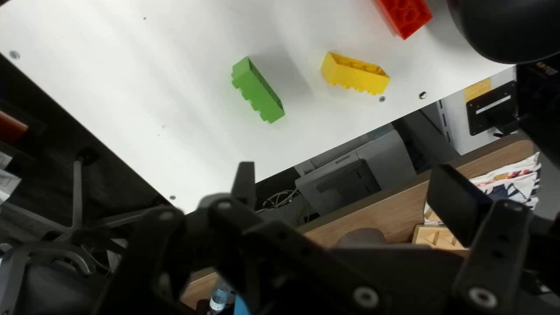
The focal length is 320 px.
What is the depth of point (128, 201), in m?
1.423
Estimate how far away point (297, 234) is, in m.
0.091
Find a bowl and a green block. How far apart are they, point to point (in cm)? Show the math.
Bowl: pixel (512, 30), depth: about 31.7 cm
Green block: pixel (258, 90), depth: about 31.2 cm
Offset in the image plane: about 25.7 cm
Depth offset = 31.7 - 31.2 = 0.5 cm
Straight-line distance = sqrt(offset in the image plane^2 + depth offset^2) = sqrt(25.7^2 + 0.5^2) = 25.7 cm
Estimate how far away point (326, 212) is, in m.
1.330
